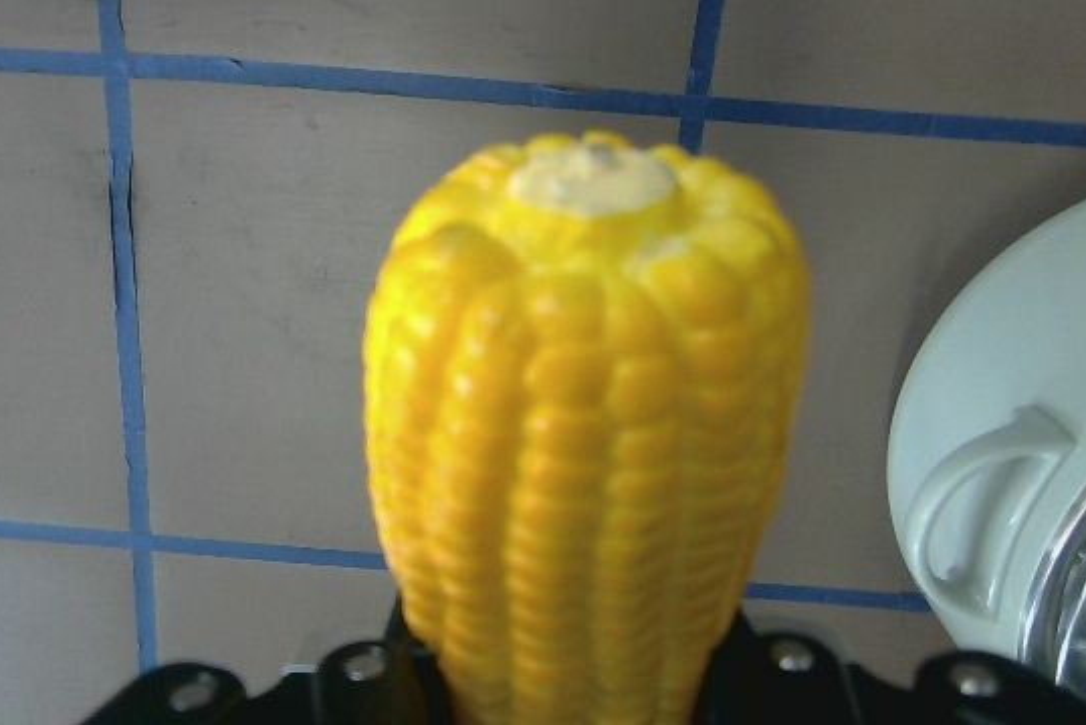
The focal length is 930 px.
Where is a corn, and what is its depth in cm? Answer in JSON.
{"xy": [586, 332], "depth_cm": 9.4}
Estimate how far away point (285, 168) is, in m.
0.40
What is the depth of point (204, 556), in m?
0.47
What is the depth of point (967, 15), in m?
0.37
